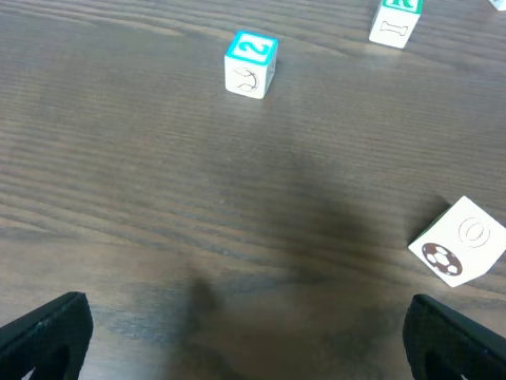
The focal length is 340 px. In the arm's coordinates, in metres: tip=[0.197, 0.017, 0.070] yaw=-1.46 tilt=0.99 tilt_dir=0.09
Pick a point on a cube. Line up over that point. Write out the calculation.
Cube: at (464, 242)
Going straight down, the gripper lands at: (237, 345)
Gap right in the image ≈ 0.109 m
Gap up in the image ≈ 0.043 m
Image right, in the arm's axes = (cos(yaw), sin(yaw)) = (cos(-1.46), sin(-1.46)) = (0.111, -0.994)
Image up, in the arm's axes = (-sin(yaw), cos(yaw)) = (0.994, 0.111)
Move = gap right × image right + gap up × image up = 0.109 × (0.111, -0.994) + 0.043 × (0.994, 0.111) = (0.055, -0.104) m
Target = tip + move = (0.197, 0.017) + (0.055, -0.104) = (0.252, -0.087) m
Distance to move = √(0.055² + (-0.104)²) = 0.118 m
Lined up before moving (within 0.02 m)? 0.118 ≥ 0.02, so no
